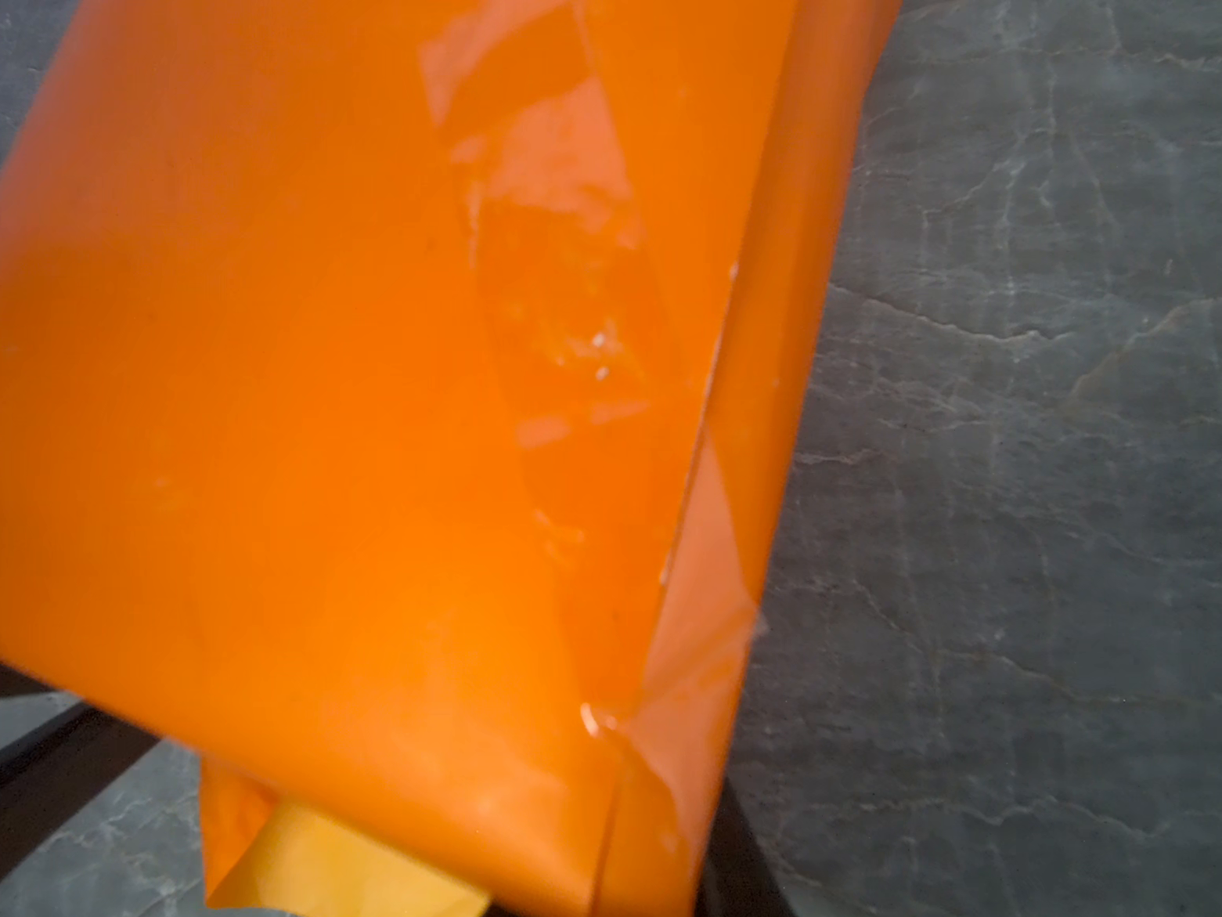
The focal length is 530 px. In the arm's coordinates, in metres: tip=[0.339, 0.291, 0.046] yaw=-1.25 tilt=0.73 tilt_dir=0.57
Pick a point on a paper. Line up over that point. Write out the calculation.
Paper: at (283, 406)
Where the gripper would land: (662, 710)
Gap right in the picture ≈ -0.024 m
Gap up in the picture ≈ 0.045 m
Picture right, in the arm's axes = (cos(yaw), sin(yaw)) = (cos(-1.25), sin(-1.25)) = (0.315, -0.949)
Picture up, in the arm's axes = (-sin(yaw), cos(yaw)) = (0.949, 0.315)
Move = gap right × picture right + gap up × picture up = -0.024 × (0.315, -0.949) + 0.045 × (0.949, 0.315) = (0.035, 0.037) m
New position = tip + move = (0.339, 0.291) + (0.035, 0.037) = (0.374, 0.328) m
Length of the move = √(0.035² + 0.037²) = 0.051 m
Lined up to begin with (within 0.02 m)? 0.051 ≥ 0.02, so no
